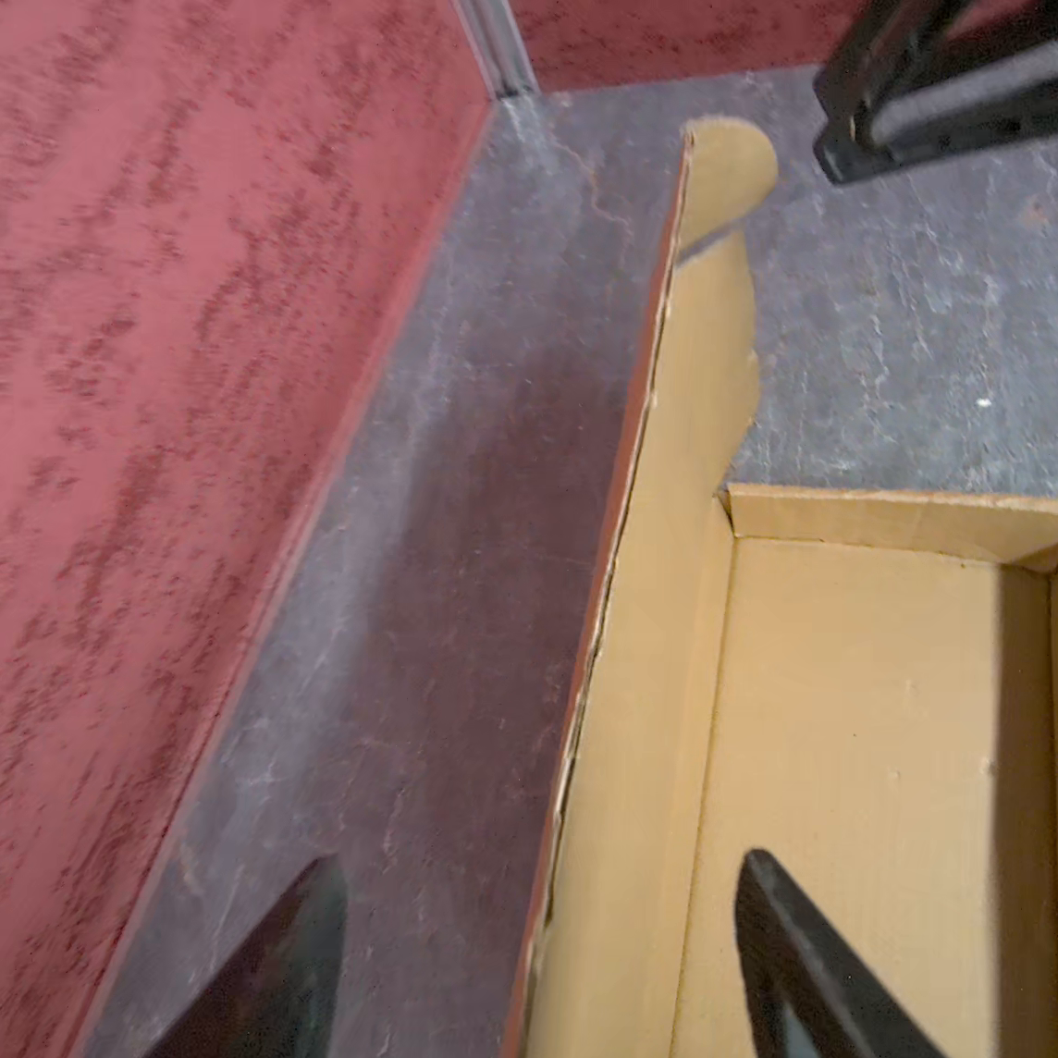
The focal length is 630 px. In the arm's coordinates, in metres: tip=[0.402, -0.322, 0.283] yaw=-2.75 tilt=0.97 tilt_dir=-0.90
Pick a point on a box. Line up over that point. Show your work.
Box: pixel (844, 695)
Spot straight below the gripper: (732, 865)
Gap right in the picture ≈ 0.067 m
Gap up in the picture ≈ 0.074 m
Picture right, in the arm's axes = (cos(yaw), sin(yaw)) = (cos(-2.75), sin(-2.75)) = (-0.924, -0.382)
Picture up, in the arm's axes = (-sin(yaw), cos(yaw)) = (0.382, -0.924)
Move = gap right * picture right + gap up * picture up = 0.067 * (-0.924, -0.382) + 0.074 * (0.382, -0.924) = (-0.034, -0.094) m
Goal = tip + move = (0.402, -0.322) + (-0.034, -0.094) = (0.368, -0.416) m
Distance to move = sqrt((-0.034)^2 + (-0.094)^2) = 0.100 m
Already lined up (within 0.02 m)? 0.100 >= 0.02, so no
